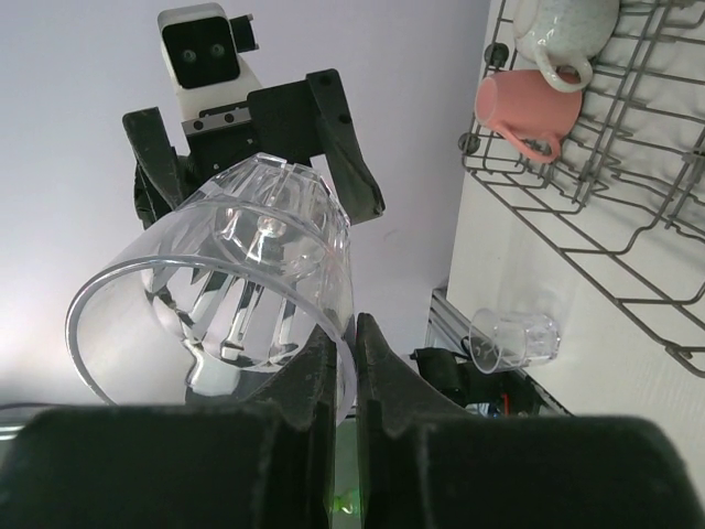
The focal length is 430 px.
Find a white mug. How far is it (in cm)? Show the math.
Location: (556, 32)
Edge pixels: (517, 46), (604, 46)
Apparent span = 604 − 517 = 87 px
Real span ≈ 9.2 cm
Depth = focal length × real span ÷ apparent span = 430 × 9.2 ÷ 87 = 45.5 cm
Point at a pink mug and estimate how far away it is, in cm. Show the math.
Location: (518, 105)
Edge pixels: (479, 87), (568, 132)
Apparent span = √((568 − 479)² + (132 − 87)²) = 100 px
Real span ≈ 12.1 cm
Depth = focal length × real span ÷ apparent span = 430 × 12.1 ÷ 100 = 52.0 cm
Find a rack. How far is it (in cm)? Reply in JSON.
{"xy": [618, 204], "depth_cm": 45.8}
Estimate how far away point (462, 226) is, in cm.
83.5
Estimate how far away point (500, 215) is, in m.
0.699
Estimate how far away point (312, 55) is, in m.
0.773
